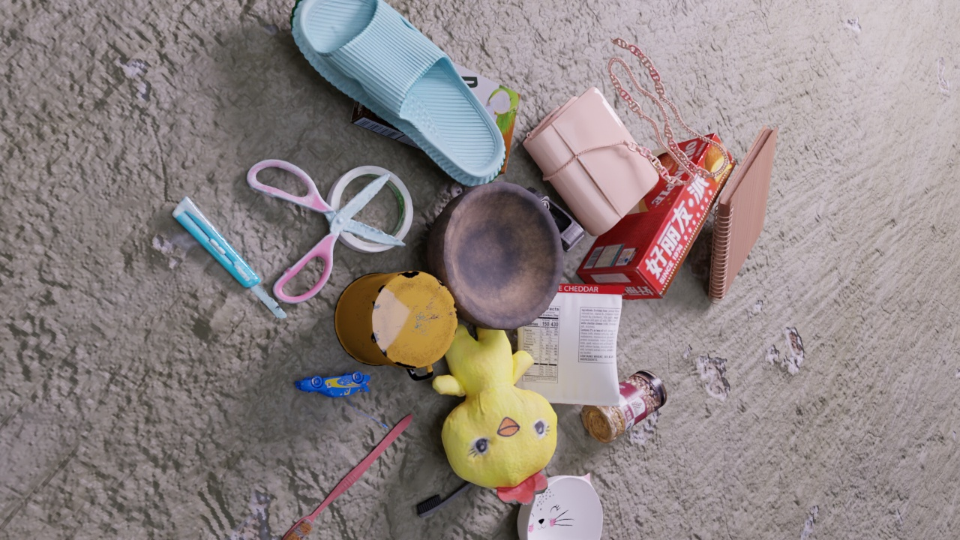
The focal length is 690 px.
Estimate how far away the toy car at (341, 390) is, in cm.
70.3
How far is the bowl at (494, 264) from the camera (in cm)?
76.7
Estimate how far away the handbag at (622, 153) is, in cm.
81.3
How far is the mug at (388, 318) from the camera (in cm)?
71.0
